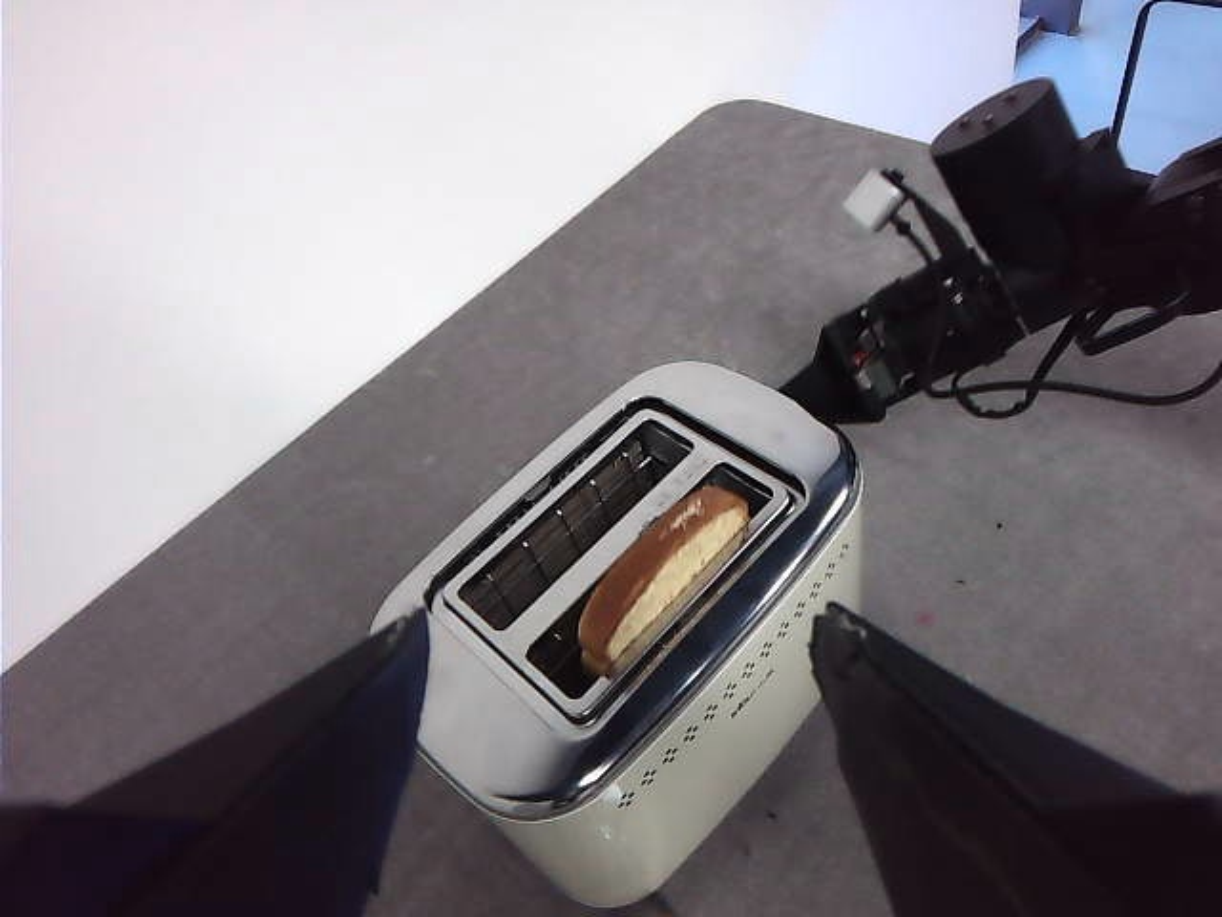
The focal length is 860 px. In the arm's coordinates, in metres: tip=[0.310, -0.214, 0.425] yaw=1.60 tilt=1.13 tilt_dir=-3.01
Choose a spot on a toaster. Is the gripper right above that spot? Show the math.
Toaster: at (604, 774)
Where the gripper would land: below the picture
Offset right in the picture ≈ -0.061 m
Offset up in the picture ≈ 0.081 m
Picture right, in the arm's axes = (cos(yaw), sin(yaw)) = (cos(1.60), sin(1.60)) = (-0.029, 1.000)
Picture up, in the arm's axes = (-sin(yaw), cos(yaw)) = (-1.000, -0.029)
Move = offset right × picture right + offset up × picture up = -0.061 × (-0.029, 1.000) + 0.081 × (-1.000, -0.029) = (-0.079, -0.063) m
New position = tip + move = (0.310, -0.214) + (-0.079, -0.063) = (0.231, -0.277) m
Distance to move = √((-0.079)² + (-0.063)²) = 0.101 m
Lined up (within 0.02 m)? 0.101 ≥ 0.02, so no
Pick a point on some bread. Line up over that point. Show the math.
Bread: at (697, 533)
Where the gripper would land: below the picture
Offset right in the picture ≈ -0.011 m
Offset up in the picture ≈ 0.176 m
Picture right, in the arm's axes = (cos(yaw), sin(yaw)) = (cos(1.60), sin(1.60)) = (-0.029, 1.000)
Picture up, in the arm's axes = (-sin(yaw), cos(yaw)) = (-1.000, -0.029)
Move = offset right × picture right + offset up × picture up = -0.011 × (-0.029, 1.000) + 0.176 × (-1.000, -0.029) = (-0.176, -0.016) m
New position = tip + move = (0.310, -0.214) + (-0.176, -0.016) = (0.134, -0.230) m
Distance to move = √((-0.176)² + (-0.016)²) = 0.177 m
Lined up already (within 0.02 m)? 0.177 ≥ 0.02, so no
